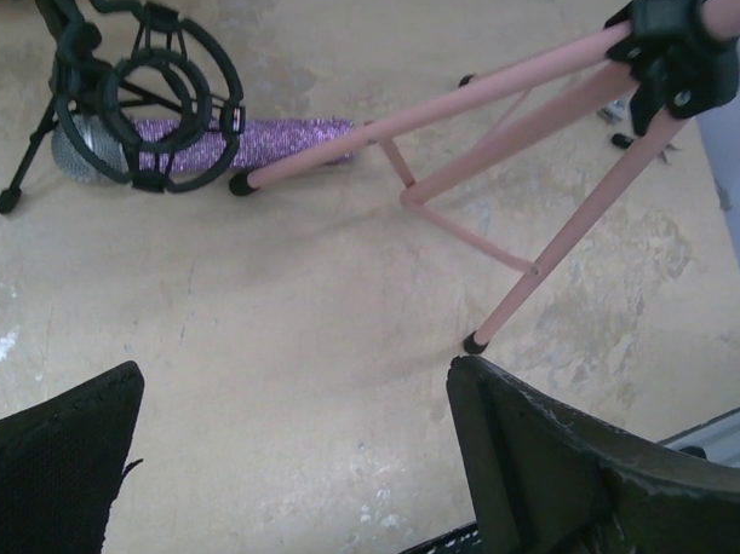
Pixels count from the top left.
Between the surface at x=498, y=338 and the purple glitter microphone @ x=258, y=142, what's closest to the camera?
[A] the purple glitter microphone @ x=258, y=142
[B] the surface at x=498, y=338
[A] the purple glitter microphone @ x=258, y=142
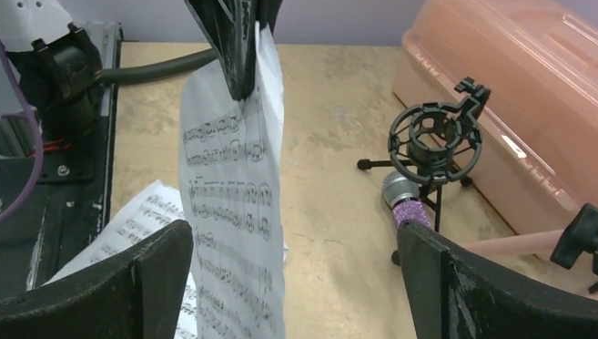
Between the surface at x=182, y=232 and the case @ x=525, y=97, what's closest to the camera?
[A] the surface at x=182, y=232
[B] the case @ x=525, y=97
[A] the surface at x=182, y=232
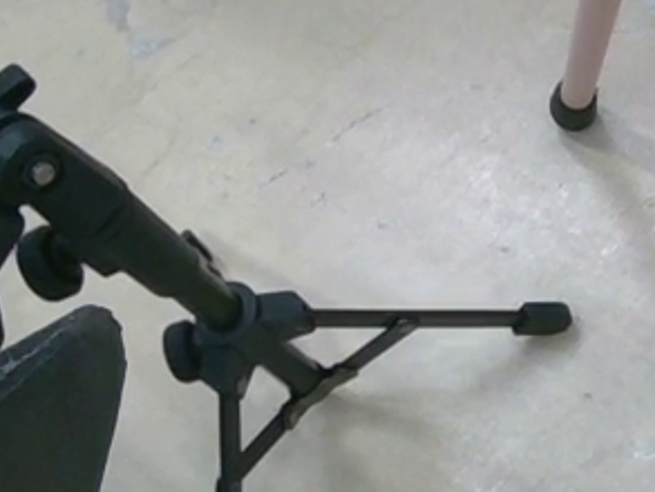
Between the mic stand @ x=186, y=300 and the surface at x=566, y=408, what's closest to the camera?
[A] the mic stand @ x=186, y=300
[B] the surface at x=566, y=408
[A] the mic stand @ x=186, y=300
